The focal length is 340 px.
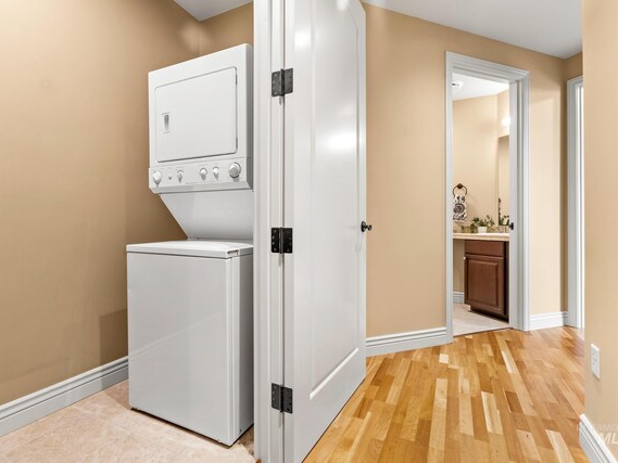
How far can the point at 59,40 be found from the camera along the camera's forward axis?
1.67m

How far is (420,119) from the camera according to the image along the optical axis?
2.52 m

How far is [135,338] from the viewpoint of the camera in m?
1.61

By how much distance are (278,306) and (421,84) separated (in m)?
2.08

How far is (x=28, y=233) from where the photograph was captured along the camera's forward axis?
1.57 metres

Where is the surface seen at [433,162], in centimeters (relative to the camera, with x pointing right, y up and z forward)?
(95, 53, 257)

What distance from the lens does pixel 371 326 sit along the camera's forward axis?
2397 millimetres

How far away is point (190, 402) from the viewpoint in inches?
57.3

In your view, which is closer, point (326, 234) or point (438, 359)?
point (326, 234)

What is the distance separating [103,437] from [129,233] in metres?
1.08

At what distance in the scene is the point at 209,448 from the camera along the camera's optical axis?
138 cm

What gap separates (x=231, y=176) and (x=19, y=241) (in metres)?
1.02

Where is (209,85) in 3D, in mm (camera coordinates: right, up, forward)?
(-467, 686, 1574)

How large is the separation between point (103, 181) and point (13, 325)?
82 cm

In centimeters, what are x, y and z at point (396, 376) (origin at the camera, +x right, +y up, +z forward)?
(53, -88, 204)

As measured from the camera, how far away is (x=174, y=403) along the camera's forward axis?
4.93ft

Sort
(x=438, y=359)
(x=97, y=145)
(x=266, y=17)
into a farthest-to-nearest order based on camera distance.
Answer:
(x=438, y=359)
(x=97, y=145)
(x=266, y=17)

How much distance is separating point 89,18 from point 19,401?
76.1 inches

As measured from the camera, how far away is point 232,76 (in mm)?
1510

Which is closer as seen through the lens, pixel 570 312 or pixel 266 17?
pixel 266 17

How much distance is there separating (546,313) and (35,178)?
3.81 m

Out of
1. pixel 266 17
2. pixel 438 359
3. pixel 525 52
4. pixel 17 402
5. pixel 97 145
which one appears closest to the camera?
pixel 266 17
